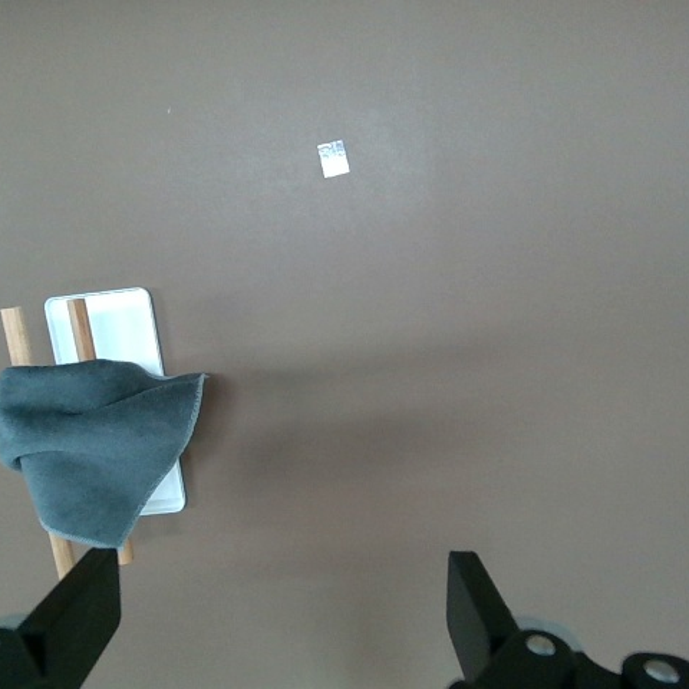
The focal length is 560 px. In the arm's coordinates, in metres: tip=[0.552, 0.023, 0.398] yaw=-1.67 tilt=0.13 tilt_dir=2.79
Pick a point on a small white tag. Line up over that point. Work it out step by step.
Small white tag: at (333, 158)
Spot straight below the gripper: (324, 327)
Gap right in the picture ≈ 0.013 m
Gap up in the picture ≈ 0.162 m
Picture right, in the arm's axes = (cos(yaw), sin(yaw)) = (cos(-1.67), sin(-1.67)) = (-0.099, -0.995)
Picture up, in the arm's axes = (-sin(yaw), cos(yaw)) = (0.995, -0.099)
Move = gap right * picture right + gap up * picture up = 0.013 * (-0.099, -0.995) + 0.162 * (0.995, -0.099) = (0.160, -0.029) m
Goal = tip + move = (0.552, 0.023) + (0.160, -0.029) = (0.712, -0.006) m
Distance to move = sqrt(0.160^2 + (-0.029)^2) = 0.163 m
Lined up before moving (within 0.02 m)? 0.163 >= 0.02, so no
